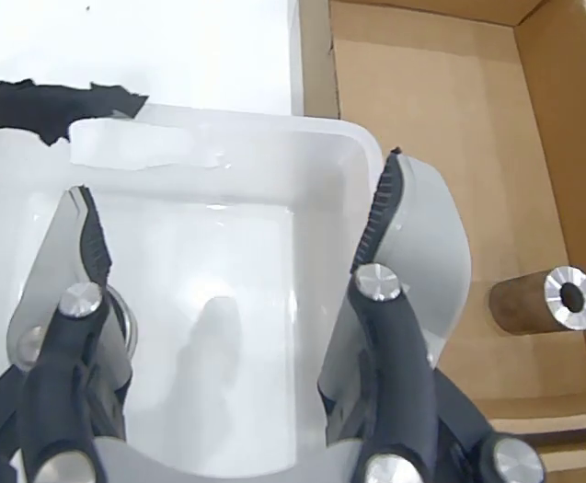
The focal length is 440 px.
Input: How far back from the lens is pixel column 69, row 416?
Output: 2.7 inches
Input: Next, the distance between pixel column 71, row 341 and pixel column 289, row 287.
Output: 8.3 inches
Input: Give the pixel coordinates of a metal cylinder. If it isn't there, say "missing".
Output: column 548, row 301
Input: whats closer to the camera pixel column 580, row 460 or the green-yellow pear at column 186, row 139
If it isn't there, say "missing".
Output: missing
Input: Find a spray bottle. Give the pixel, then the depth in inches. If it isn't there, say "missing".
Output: missing
